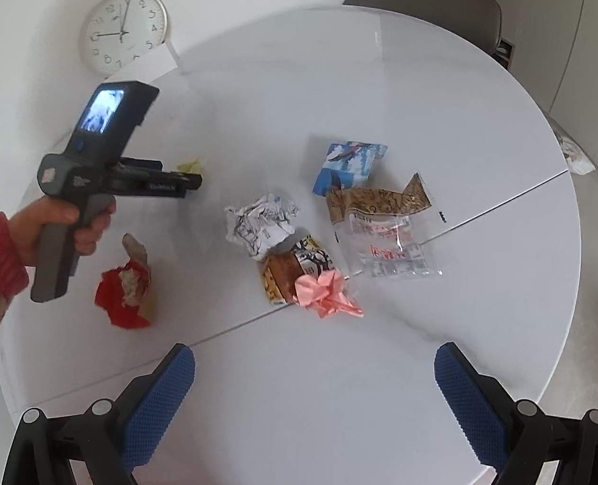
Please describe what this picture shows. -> A person's hand holds a dark gripper device with a small screen over a white round table scattered with crumpled wrappers and packets, while two blue-padded gripper fingers extend from the bottom of the view.
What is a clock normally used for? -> A clock is normally used for telling the time.
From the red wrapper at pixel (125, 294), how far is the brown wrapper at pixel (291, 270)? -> 0.187 m
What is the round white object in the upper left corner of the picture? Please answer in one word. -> Clock
